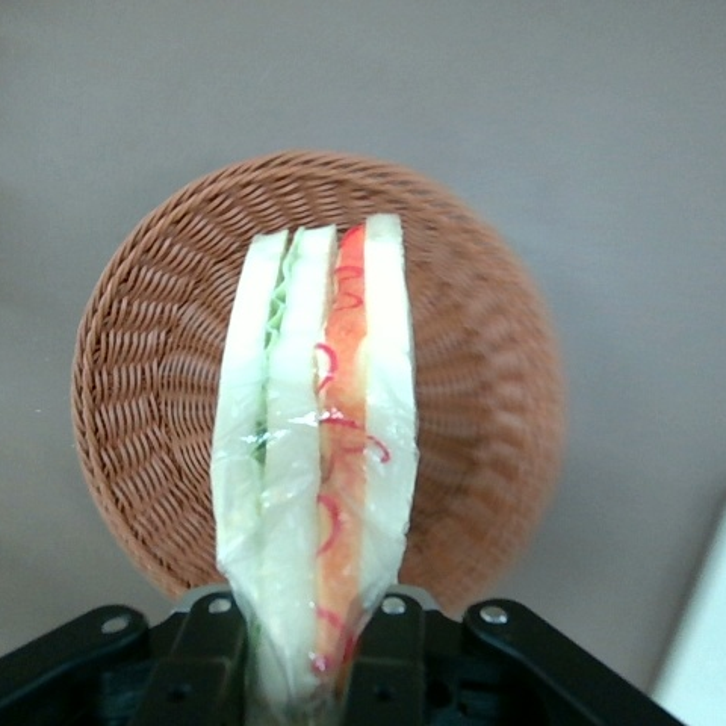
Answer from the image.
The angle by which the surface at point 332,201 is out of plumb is 28°.
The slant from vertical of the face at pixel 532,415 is 37°.
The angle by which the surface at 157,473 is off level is 58°.
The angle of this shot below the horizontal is 81°.
